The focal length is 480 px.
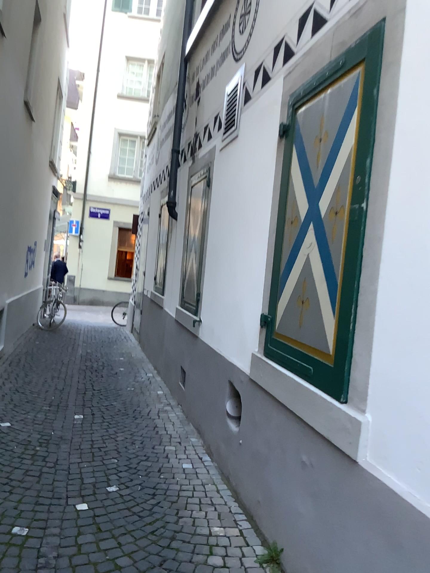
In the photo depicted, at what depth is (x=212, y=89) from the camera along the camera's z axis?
4.84 meters

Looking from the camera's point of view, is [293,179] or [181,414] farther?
[181,414]

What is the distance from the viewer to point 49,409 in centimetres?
433

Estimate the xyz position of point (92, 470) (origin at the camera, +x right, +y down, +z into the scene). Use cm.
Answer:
(-83, 129, 322)

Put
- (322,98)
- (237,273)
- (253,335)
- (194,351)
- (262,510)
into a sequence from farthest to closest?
(194,351) > (237,273) > (253,335) > (262,510) > (322,98)

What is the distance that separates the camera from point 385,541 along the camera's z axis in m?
1.53

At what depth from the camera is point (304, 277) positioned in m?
2.37

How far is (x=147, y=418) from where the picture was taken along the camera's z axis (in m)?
4.40

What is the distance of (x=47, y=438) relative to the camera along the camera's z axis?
3.68 m

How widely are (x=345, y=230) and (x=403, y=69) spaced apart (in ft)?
2.06

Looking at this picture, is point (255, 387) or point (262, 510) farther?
point (255, 387)

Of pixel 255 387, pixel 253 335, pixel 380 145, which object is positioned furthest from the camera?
pixel 253 335

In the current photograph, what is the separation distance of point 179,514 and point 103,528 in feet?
1.41

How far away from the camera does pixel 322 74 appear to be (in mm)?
2326

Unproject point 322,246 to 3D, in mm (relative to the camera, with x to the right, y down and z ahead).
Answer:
(504, -158, 2213)

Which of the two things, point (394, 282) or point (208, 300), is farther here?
point (208, 300)

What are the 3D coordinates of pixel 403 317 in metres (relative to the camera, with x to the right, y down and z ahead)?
(0.63, 0.13, 1.60)

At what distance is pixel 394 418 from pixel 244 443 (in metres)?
1.56

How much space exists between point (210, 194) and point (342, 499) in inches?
123

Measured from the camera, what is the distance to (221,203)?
4059 millimetres

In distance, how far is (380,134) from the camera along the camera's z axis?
181cm

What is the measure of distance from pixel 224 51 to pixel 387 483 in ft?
13.5

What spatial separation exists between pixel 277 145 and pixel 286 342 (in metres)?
1.13
